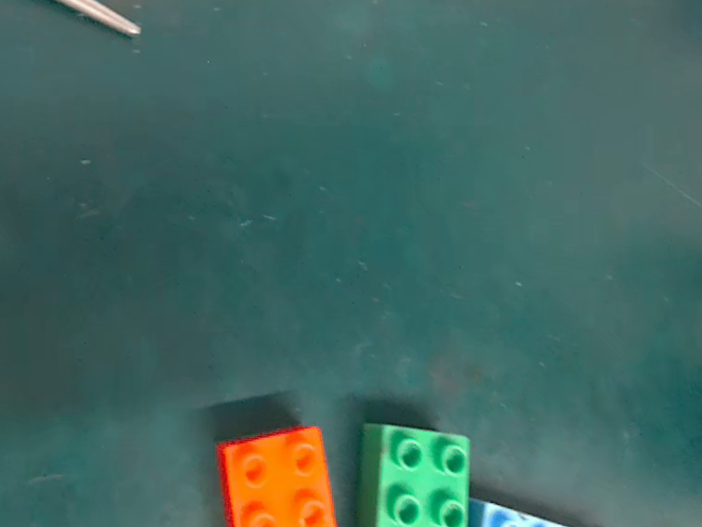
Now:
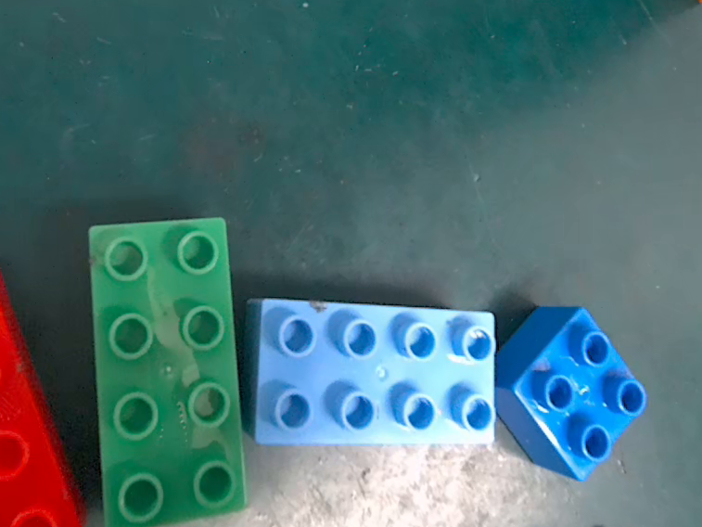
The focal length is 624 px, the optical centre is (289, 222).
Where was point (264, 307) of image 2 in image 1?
[488, 508]
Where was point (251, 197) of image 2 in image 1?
[470, 417]
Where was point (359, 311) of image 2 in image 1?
out of view
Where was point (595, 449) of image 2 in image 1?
out of view
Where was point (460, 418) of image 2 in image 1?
out of view
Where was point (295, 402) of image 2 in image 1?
out of view
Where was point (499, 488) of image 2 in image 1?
out of view
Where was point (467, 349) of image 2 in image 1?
out of view
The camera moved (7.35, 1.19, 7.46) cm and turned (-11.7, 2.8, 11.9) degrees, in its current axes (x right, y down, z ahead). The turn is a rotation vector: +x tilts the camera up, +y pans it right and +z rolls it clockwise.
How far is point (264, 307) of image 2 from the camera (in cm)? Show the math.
Match in image 1: (488, 508)
Lens distortion: small, but non-square pixels can throw off triangulation
Depth ≈ 14.7 cm
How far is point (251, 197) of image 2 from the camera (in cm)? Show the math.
Match in image 1: (470, 417)
Lens distortion: small, but non-square pixels can throw off triangulation
Depth ≈ 16.8 cm
